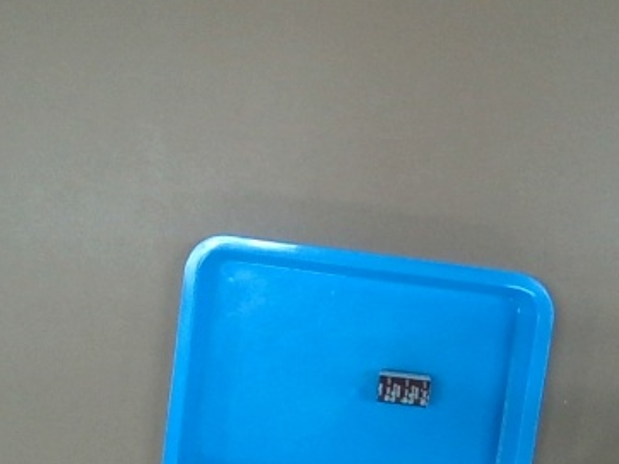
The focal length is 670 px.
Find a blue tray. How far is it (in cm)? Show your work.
Position in the image: (284, 440)
Opposite edges: (172, 372), (535, 422)
Span in pixels = √((535 - 172)² + (422 - 372)²) = 366 px
Real span ≈ 33.3 cm
Depth = focal length × real span / span in pixels = 670 × 33.3 / 366 = 61.0 cm
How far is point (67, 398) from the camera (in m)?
0.643
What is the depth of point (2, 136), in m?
0.633
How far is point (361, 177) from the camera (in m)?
0.619
